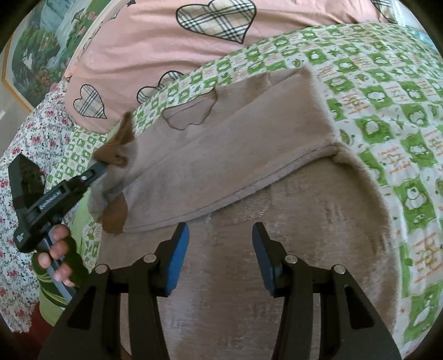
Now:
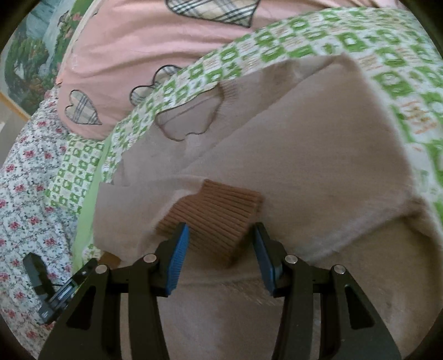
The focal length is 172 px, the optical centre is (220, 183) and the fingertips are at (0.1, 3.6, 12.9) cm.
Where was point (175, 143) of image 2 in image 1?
[178, 131]
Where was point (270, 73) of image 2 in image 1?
[253, 81]
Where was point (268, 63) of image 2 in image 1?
[252, 74]
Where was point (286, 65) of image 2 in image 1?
[263, 76]
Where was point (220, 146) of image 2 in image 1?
[213, 130]
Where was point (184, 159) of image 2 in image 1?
[185, 142]
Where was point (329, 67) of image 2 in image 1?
[292, 76]
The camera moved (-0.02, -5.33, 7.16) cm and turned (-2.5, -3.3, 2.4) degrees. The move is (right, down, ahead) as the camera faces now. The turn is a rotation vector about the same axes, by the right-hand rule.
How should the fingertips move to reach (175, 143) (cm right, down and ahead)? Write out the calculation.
Match in image 1: (178, 131)
Lens distortion: too large to triangulate
Depth ≈ 25.8 cm
Right of the camera ≈ -7.0 cm
Down from the camera ≈ -6.3 cm
Offset = (right, down, depth) - fingertips = (-7.0, -6.3, 25.8) - (0.1, 3.6, 12.9) = (-7.1, -9.9, 12.9) cm
If I closed now, would that point be between the fingertips? no
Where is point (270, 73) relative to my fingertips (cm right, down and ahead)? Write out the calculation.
Match in image 1: (253, 81)
Lens distortion: too large to triangulate
Depth ≈ 17.9 cm
Right of the camera ≈ 6.5 cm
Down from the camera ≈ -14.0 cm
Offset = (right, down, depth) - fingertips = (6.5, -14.0, 17.9) - (0.1, 3.6, 12.9) = (6.4, -17.6, 5.0) cm
If I closed now, would that point be between the fingertips? no
